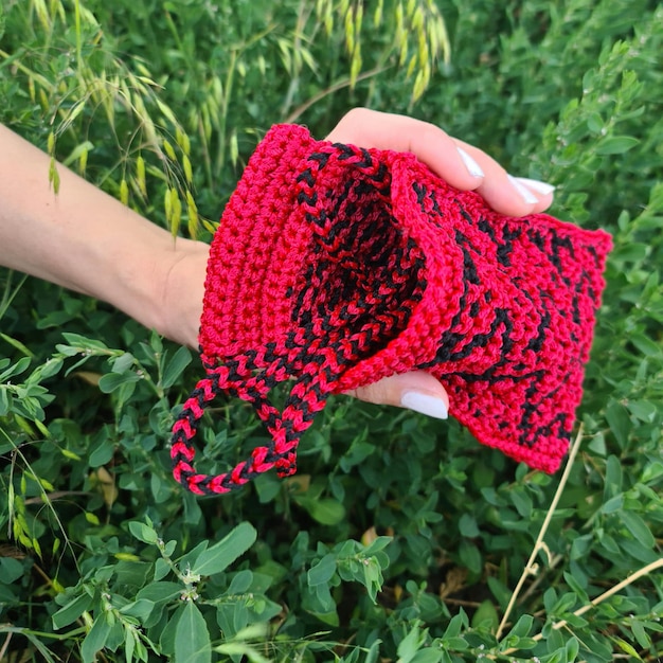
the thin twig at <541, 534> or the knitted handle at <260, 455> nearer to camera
The closer one is the knitted handle.

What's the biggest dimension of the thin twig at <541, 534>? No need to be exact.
Roughly 9 centimeters.

